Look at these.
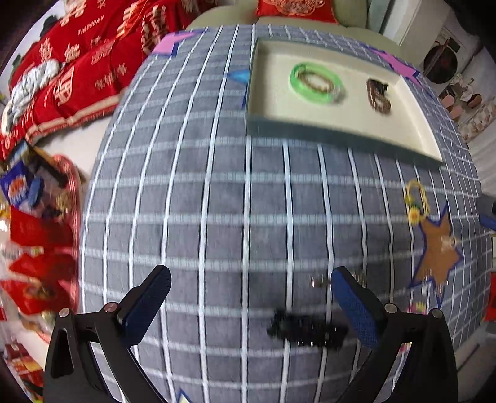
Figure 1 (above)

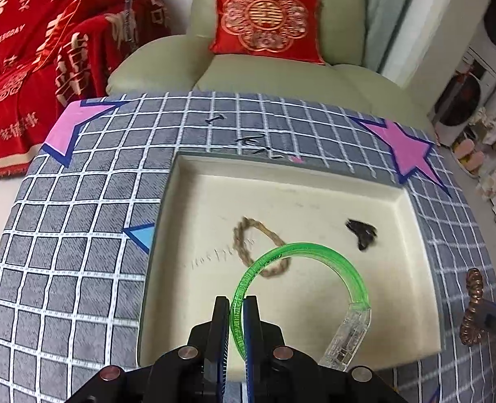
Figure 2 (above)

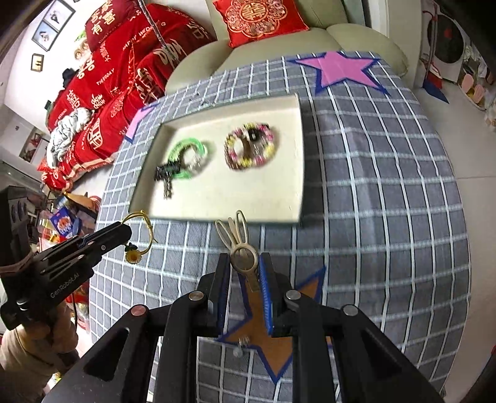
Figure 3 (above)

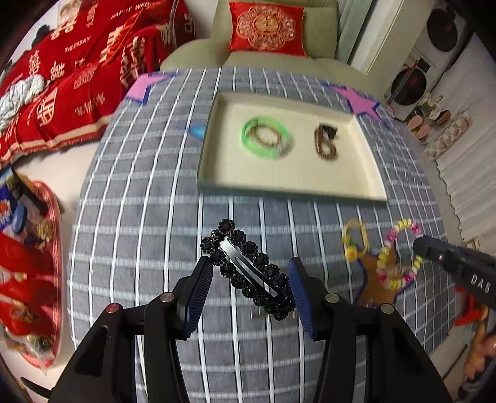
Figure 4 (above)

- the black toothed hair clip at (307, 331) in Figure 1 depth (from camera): 5.7 inches
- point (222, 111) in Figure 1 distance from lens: 8.2 inches
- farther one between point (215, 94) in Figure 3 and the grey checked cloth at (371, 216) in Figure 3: point (215, 94) in Figure 3
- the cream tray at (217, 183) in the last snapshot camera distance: 10.2 inches
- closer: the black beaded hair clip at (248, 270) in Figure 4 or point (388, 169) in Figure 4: the black beaded hair clip at (248, 270) in Figure 4
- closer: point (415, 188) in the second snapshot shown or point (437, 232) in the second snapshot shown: point (437, 232) in the second snapshot shown
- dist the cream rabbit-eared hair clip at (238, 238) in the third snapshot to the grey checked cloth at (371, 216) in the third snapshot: 6.7 inches
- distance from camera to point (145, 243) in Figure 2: 9.0 inches
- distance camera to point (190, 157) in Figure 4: 10.8 inches
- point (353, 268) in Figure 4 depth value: 9.3 inches
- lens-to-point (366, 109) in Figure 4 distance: 16.5 inches
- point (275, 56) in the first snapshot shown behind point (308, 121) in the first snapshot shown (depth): 1.6 inches
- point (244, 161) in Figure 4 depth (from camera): 11.0 inches
